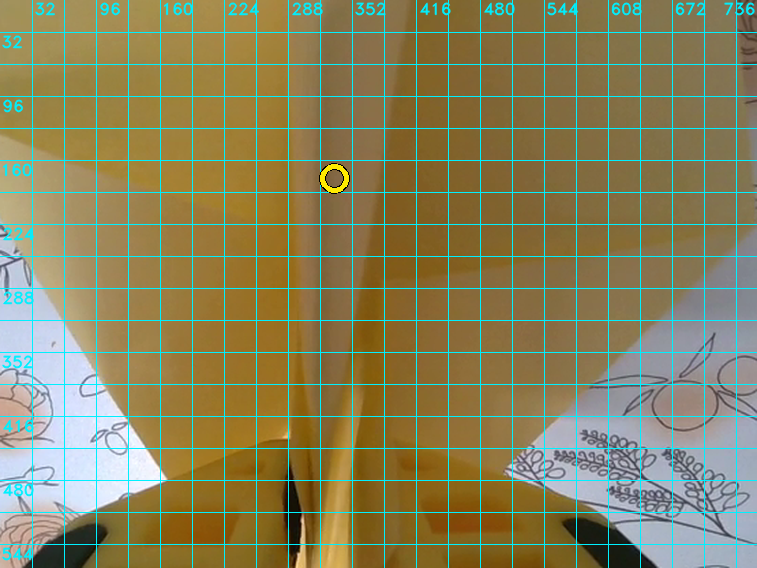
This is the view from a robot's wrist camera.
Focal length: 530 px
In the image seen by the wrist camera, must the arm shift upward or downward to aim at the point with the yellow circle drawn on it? up
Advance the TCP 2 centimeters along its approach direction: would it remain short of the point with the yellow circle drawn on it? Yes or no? no
